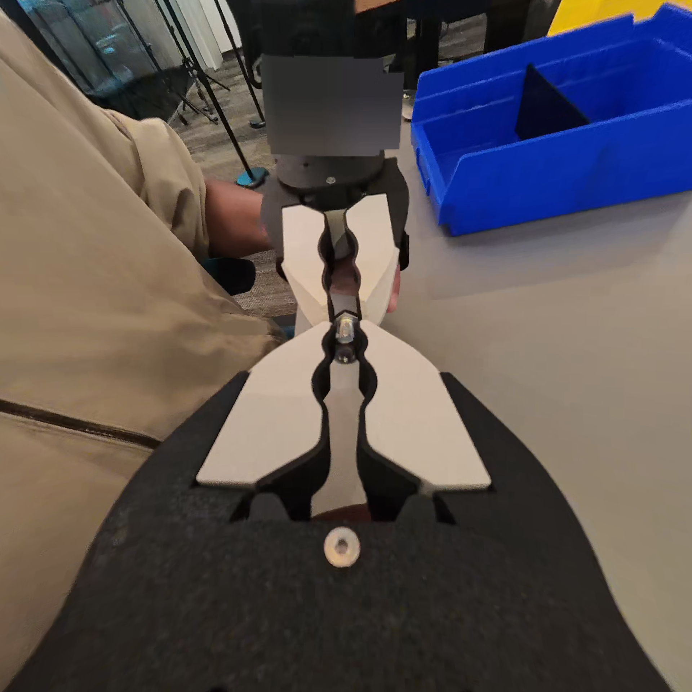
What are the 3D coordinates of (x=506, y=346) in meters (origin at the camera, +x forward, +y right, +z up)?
(0.275, 0.151, -0.001)

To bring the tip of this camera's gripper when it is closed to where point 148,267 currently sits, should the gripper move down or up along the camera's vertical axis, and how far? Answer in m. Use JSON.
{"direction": "up", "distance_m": 0.066}

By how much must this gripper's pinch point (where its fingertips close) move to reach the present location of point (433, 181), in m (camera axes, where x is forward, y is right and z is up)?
(0.195, 0.103, 0.182)

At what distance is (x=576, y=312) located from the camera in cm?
27.8

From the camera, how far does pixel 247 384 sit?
90 millimetres

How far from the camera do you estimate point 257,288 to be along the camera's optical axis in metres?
1.461

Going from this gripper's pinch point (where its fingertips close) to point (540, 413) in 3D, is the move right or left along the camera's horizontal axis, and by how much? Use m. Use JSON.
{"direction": "right", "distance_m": 0.161}

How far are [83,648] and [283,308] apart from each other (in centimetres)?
136.3

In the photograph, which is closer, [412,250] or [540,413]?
[540,413]

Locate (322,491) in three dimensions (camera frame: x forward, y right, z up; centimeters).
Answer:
(24.2, -2.0, -12.2)

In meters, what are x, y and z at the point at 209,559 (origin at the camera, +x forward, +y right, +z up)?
(0.047, -0.022, -0.035)

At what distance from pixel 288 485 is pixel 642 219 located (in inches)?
17.74

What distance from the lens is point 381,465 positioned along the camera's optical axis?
6.8 centimetres

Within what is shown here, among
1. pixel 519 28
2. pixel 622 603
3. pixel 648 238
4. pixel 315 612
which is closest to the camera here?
pixel 315 612

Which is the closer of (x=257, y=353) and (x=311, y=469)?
(x=311, y=469)

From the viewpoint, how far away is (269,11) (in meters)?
0.128

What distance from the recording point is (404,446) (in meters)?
0.071

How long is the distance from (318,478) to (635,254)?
1.296 ft

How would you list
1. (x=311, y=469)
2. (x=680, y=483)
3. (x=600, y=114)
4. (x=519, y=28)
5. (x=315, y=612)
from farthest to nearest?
(x=519, y=28)
(x=600, y=114)
(x=680, y=483)
(x=311, y=469)
(x=315, y=612)

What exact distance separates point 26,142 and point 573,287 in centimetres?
47.1

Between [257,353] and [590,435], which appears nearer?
[590,435]

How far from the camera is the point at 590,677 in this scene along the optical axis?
0.037 metres

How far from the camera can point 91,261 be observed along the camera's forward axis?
9.17 inches

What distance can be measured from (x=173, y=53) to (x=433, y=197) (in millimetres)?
4642

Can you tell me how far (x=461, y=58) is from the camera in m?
2.272

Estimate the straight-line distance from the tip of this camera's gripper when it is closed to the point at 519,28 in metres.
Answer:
0.836

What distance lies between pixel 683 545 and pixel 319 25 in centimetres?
35.9
